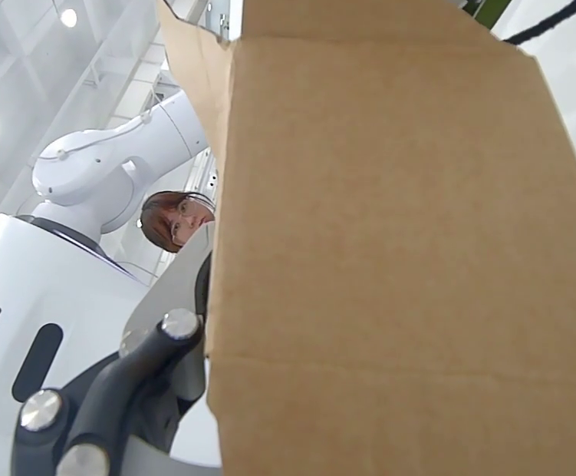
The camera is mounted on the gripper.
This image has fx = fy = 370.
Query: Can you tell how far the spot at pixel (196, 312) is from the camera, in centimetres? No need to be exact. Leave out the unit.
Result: 8
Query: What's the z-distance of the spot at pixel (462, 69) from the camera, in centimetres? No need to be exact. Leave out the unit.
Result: 8
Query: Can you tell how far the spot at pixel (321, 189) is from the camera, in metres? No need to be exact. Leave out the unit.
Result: 0.07
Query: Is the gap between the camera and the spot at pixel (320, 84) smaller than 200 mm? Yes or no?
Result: yes
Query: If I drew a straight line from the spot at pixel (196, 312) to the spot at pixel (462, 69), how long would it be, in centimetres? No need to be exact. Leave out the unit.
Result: 8
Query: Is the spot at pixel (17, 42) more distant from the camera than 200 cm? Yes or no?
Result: yes
